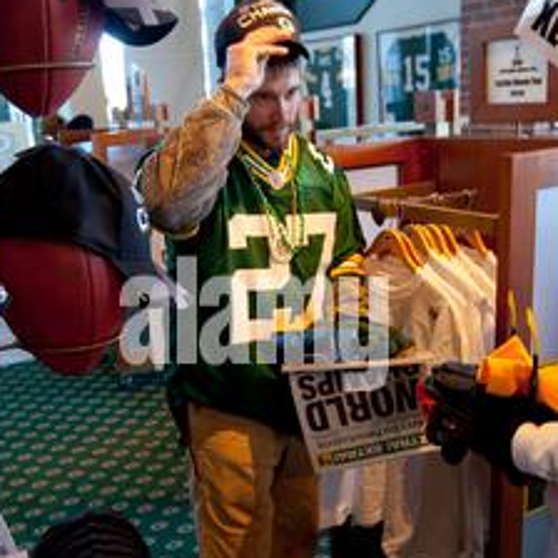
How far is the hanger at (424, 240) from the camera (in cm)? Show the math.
Opposite edges: (412, 224), (428, 256)
Actual span ~ 9.1 cm
Span in the image = sqrt((428 - 412)**2 + (256 - 224)**2) = 36 px
Focal length ~ 770 px
Depth = focal length * actual span / span in the image = 770 * 9.1 / 36 = 194.6 cm
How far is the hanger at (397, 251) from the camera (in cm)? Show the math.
Opposite edges: (371, 243), (424, 262)
Actual span ~ 14.2 cm
Span in the image = sqrt((424 - 371)**2 + (262 - 243)**2) = 56 px
Depth = focal length * actual span / span in the image = 770 * 14.2 / 56 = 195.2 cm
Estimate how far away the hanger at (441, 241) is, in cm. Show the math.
Opposite edges: (439, 224), (448, 254)
Actual span ~ 8.1 cm
Span in the image = sqrt((448 - 439)**2 + (254 - 224)**2) = 31 px
Depth = focal length * actual span / span in the image = 770 * 8.1 / 31 = 201.2 cm
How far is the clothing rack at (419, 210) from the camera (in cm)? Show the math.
Opposite edges: (355, 198), (498, 215)
Actual span ~ 38.6 cm
Span in the image = sqrt((498 - 355)**2 + (215 - 198)**2) = 144 px
Depth = focal length * actual span / span in the image = 770 * 38.6 / 144 = 206.4 cm
